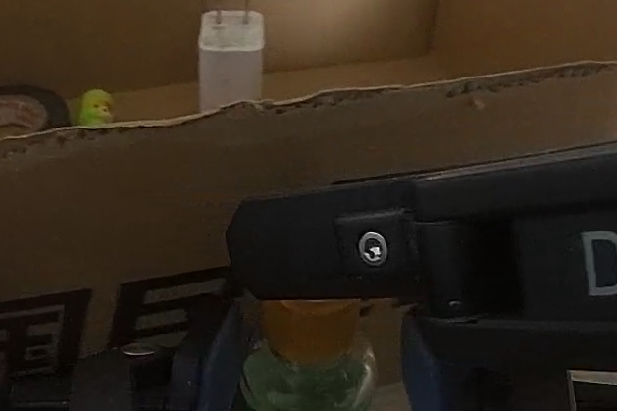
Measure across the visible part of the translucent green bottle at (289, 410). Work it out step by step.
Actual size ~ 2.5 cm
Edge pixels: (246, 410), (367, 410)
Apparent size = 367 - 246 = 121 px
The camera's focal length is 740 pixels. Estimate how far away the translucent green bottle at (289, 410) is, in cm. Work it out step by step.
Distance from the camera = focal length * actual size / apparent size = 740 * 2.5 / 121 = 15.3 cm
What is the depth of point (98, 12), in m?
0.334
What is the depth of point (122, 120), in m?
0.340
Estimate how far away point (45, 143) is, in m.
0.132
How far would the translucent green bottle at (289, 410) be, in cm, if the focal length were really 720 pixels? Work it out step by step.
Distance from the camera = focal length * actual size / apparent size = 720 * 2.5 / 121 = 14.9 cm
